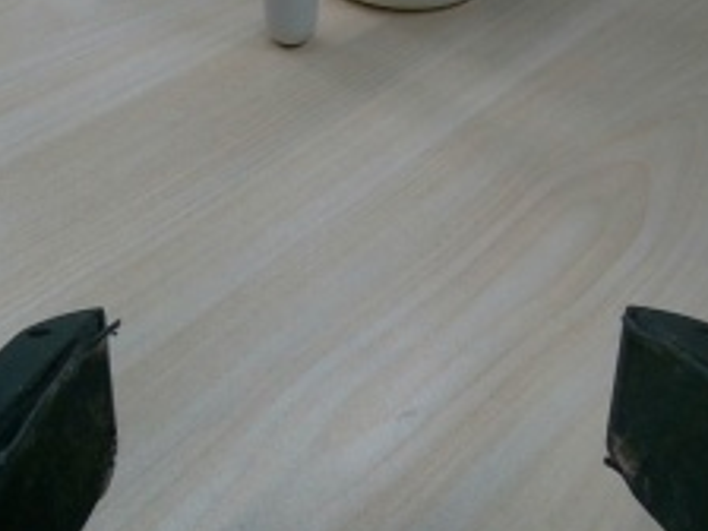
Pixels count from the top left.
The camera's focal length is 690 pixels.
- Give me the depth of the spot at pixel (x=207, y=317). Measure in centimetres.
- 15.8 cm from the camera.
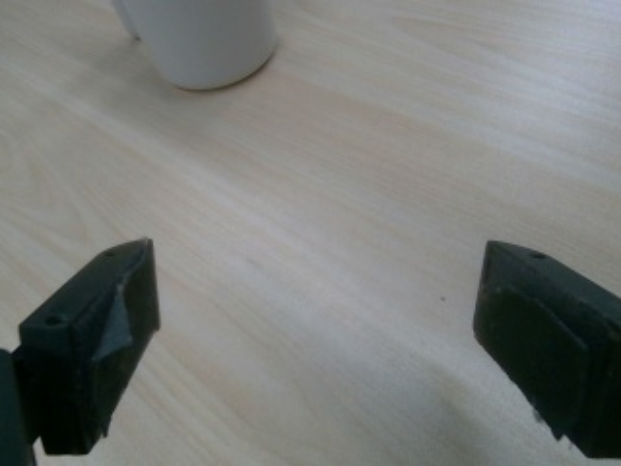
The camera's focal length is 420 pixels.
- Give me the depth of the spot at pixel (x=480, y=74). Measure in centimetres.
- 20.1 cm from the camera.
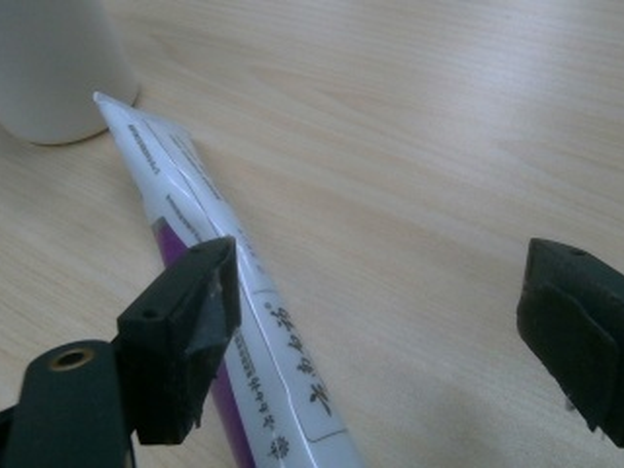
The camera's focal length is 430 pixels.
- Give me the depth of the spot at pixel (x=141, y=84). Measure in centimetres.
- 25.1 cm from the camera.
